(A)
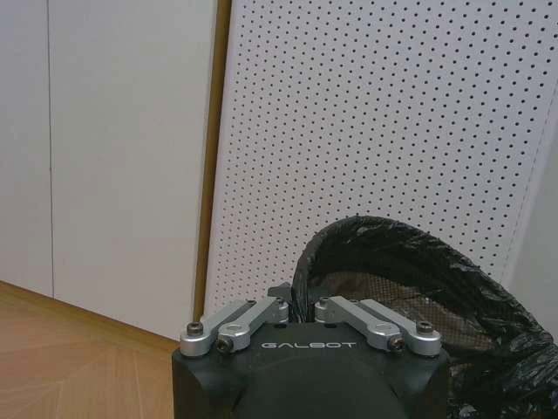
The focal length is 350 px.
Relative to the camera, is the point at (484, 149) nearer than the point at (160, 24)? yes
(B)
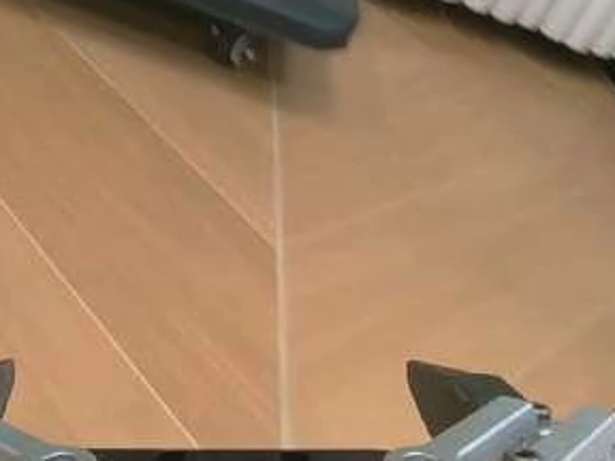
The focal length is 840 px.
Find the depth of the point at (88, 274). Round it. roughly 43 cm
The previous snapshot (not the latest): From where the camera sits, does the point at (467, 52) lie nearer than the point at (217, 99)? yes
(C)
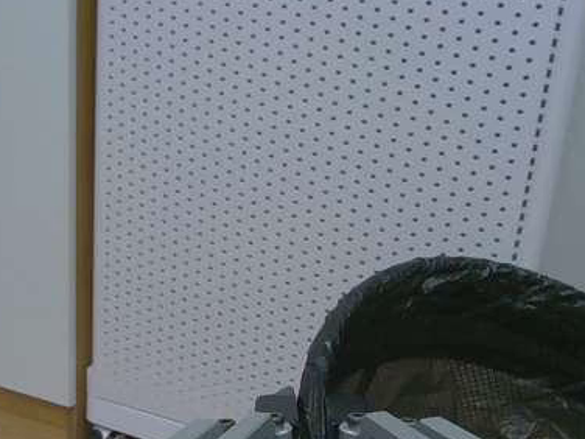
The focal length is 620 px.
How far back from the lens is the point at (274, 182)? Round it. roughly 71 cm
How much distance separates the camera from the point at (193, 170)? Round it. roughly 74 cm
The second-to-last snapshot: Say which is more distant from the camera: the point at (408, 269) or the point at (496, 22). the point at (496, 22)
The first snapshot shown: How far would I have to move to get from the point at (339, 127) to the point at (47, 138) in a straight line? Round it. roughly 68 cm
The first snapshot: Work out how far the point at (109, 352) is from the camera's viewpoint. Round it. roughly 82 cm
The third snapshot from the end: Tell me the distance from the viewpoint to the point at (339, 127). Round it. roughly 60 cm
